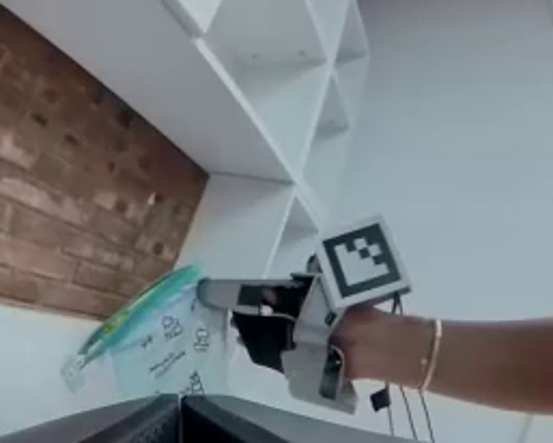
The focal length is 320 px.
1. Locate the pouch with one point.
(158, 336)
